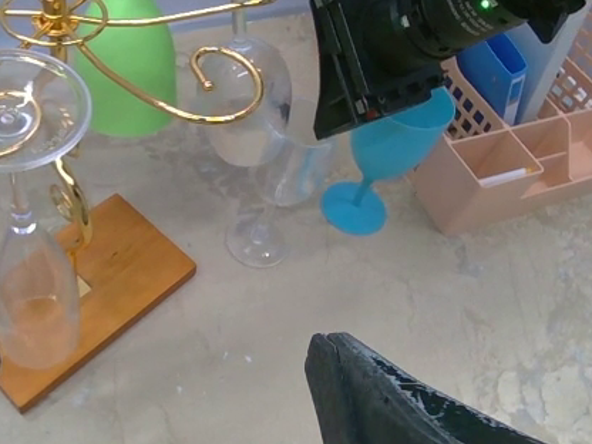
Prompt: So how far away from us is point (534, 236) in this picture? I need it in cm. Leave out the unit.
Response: 75

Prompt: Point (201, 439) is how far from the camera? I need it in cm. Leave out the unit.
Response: 51

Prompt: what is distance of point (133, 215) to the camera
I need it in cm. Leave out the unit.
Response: 61

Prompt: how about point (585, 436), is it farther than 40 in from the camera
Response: no

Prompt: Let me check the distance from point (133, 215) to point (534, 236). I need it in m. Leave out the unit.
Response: 0.46

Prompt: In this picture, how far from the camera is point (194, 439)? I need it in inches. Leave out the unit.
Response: 20

